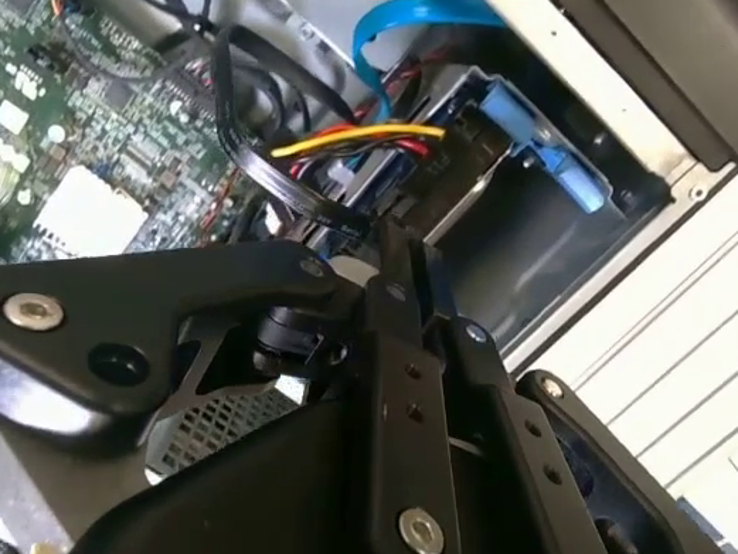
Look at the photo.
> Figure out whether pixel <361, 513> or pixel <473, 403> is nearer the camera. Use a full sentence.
Between pixel <473, 403> and pixel <361, 513>, the one more in the foreground is pixel <361, 513>.
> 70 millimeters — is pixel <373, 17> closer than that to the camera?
no
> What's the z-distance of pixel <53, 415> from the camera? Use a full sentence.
The photo places pixel <53, 415> at a depth of 65 millimeters.
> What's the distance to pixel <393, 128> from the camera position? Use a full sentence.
The camera sees pixel <393, 128> at a depth of 161 millimeters.
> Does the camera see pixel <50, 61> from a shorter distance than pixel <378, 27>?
no
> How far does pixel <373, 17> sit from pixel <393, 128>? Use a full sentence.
The straight-line distance between pixel <393, 128> and pixel <373, 17> is 30 millimeters.
